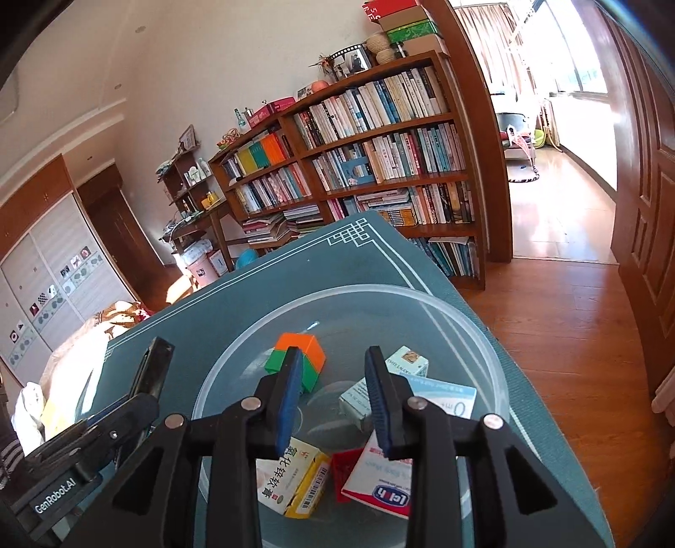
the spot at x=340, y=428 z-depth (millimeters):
164
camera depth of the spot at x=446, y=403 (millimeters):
113
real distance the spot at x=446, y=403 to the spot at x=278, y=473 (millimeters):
96
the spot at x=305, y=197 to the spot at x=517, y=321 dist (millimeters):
1275
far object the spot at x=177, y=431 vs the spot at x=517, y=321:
spot at x=517, y=321
